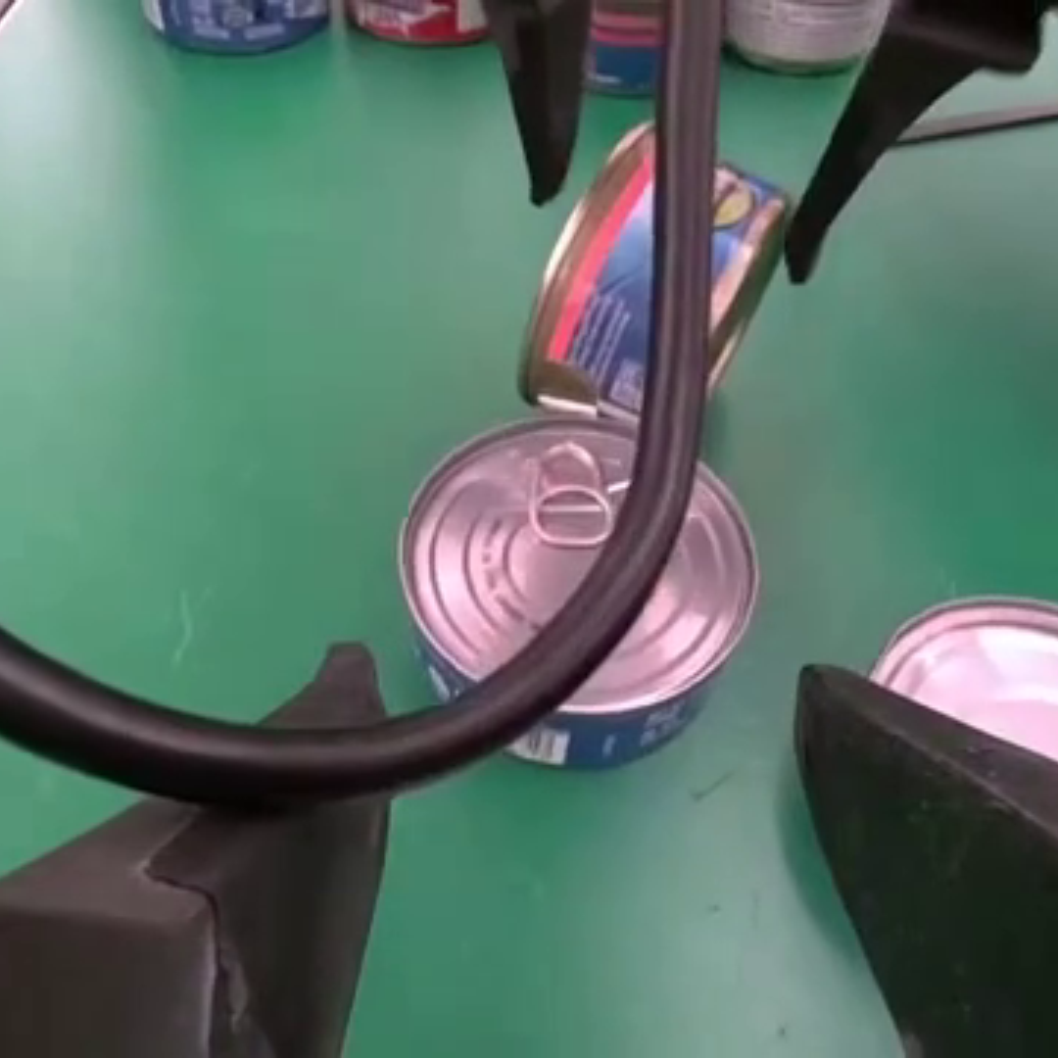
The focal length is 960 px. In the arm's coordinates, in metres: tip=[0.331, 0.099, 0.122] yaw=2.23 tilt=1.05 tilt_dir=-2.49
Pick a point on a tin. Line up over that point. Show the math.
Tin: at (1021, 665)
Spot straight below the gripper: (551, 982)
Offset right in the picture ~ 0.108 m
Offset up in the picture ~ 0.062 m
Picture right, in the arm's axes = (cos(yaw), sin(yaw)) = (cos(2.23), sin(2.23)) = (-0.612, 0.790)
Picture up, in the arm's axes = (-sin(yaw), cos(yaw)) = (-0.790, -0.612)
Move = offset right * picture right + offset up * picture up = 0.108 * (-0.612, 0.790) + 0.062 * (-0.790, -0.612) = (-0.115, 0.047) m
Target = tip + move = (0.331, 0.099) + (-0.115, 0.047) = (0.216, 0.146) m
Length of the move = sqrt((-0.115)**2 + 0.047**2) = 0.124 m
Lined up before the move (within 0.02 m)? 0.124 >= 0.02, so no
